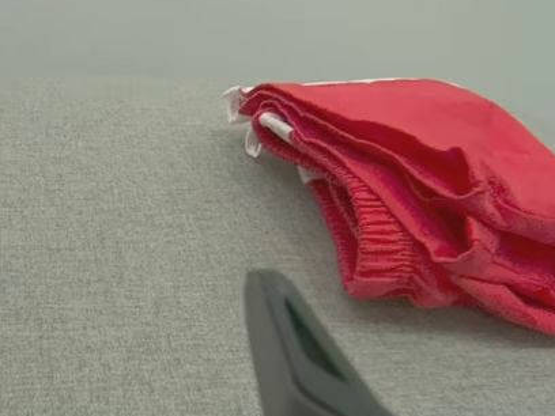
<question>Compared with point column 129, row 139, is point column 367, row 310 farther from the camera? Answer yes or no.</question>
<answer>No.</answer>
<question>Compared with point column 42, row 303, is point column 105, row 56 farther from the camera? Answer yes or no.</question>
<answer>Yes.</answer>
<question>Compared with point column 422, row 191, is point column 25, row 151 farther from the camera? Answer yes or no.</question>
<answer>Yes.</answer>
